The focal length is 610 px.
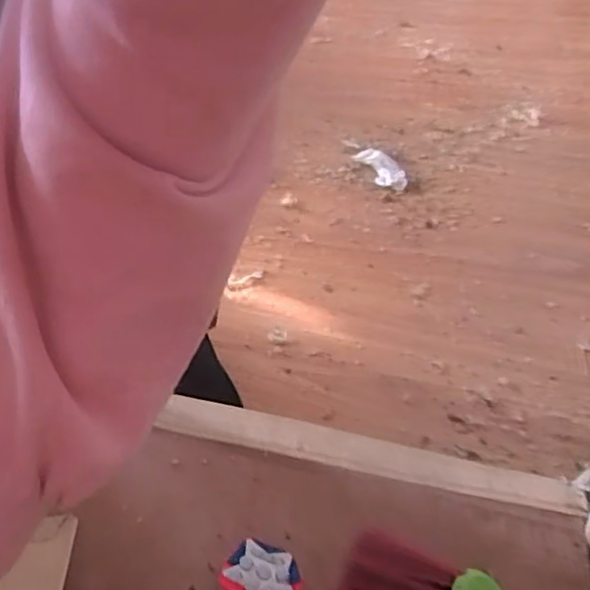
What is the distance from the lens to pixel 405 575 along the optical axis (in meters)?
0.503

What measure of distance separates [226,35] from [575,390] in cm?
82.1

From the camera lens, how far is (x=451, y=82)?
1532mm

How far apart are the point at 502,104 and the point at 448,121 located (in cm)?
13.6

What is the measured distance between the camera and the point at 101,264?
24.4 centimetres

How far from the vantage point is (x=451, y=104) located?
1483mm

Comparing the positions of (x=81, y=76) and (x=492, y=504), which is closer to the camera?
(x=81, y=76)

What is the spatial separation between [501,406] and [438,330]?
0.406ft

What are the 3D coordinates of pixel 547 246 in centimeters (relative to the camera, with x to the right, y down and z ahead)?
(38.4, -8.8, 115.8)

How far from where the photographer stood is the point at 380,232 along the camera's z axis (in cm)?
110.7

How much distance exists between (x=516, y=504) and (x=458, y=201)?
2.242 ft

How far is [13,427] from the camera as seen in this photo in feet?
0.799

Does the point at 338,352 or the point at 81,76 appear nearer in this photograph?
the point at 81,76

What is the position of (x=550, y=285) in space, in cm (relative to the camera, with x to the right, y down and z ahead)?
(35.9, -2.1, 107.4)

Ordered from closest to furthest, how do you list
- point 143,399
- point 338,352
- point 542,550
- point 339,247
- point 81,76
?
point 81,76, point 143,399, point 542,550, point 338,352, point 339,247

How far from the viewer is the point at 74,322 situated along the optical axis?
0.250 meters

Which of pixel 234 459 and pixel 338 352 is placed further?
pixel 338 352

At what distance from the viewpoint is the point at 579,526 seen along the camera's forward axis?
1.936ft

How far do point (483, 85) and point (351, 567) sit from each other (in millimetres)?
1261

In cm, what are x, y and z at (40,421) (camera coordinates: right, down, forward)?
(-10.9, 5.4, 24.4)

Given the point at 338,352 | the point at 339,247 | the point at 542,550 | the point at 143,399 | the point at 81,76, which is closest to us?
the point at 81,76

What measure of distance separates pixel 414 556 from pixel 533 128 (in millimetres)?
1102

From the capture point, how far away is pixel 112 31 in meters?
0.200
